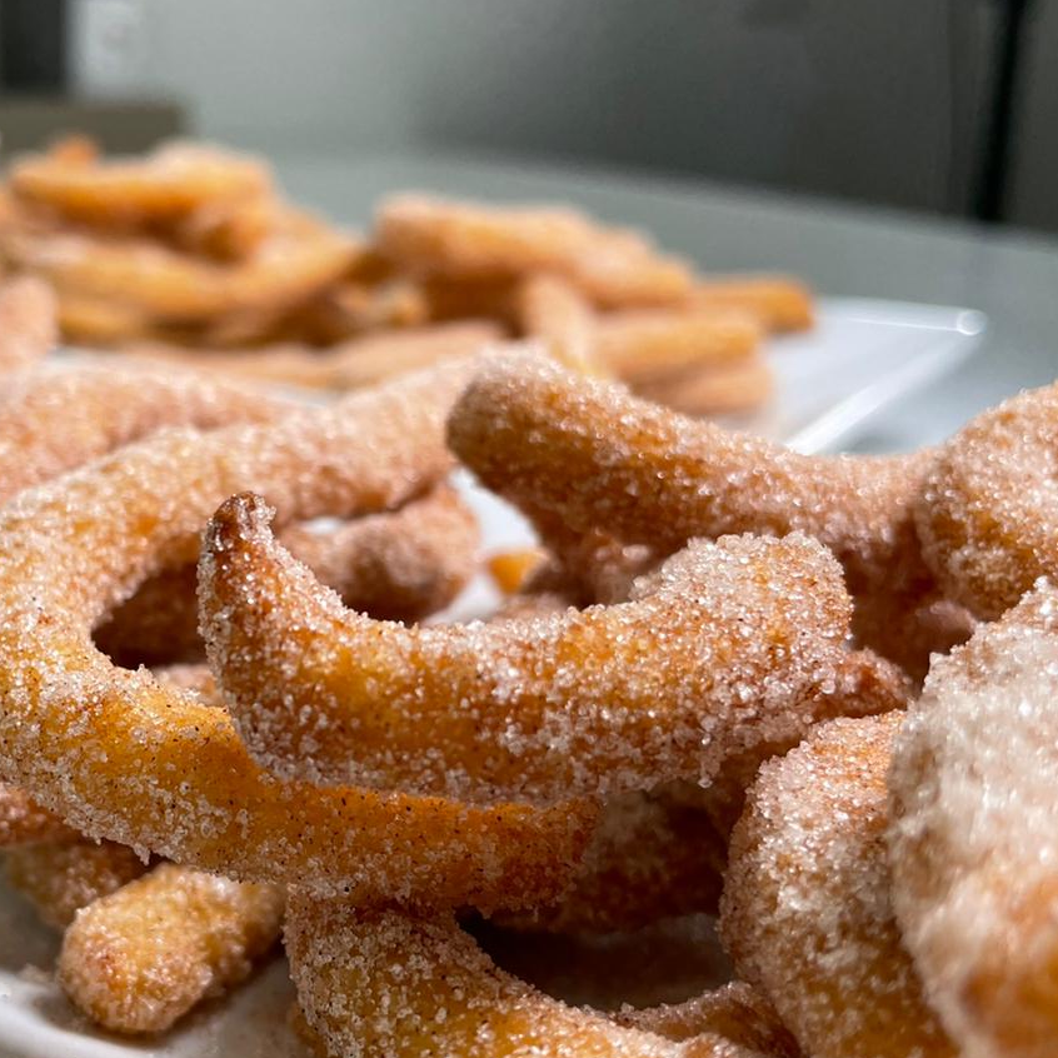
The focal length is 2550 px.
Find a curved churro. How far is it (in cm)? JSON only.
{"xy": [175, 737], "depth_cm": 26.6}
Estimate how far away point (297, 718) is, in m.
0.251
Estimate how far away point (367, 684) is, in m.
0.252
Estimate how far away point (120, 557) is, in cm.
29.0
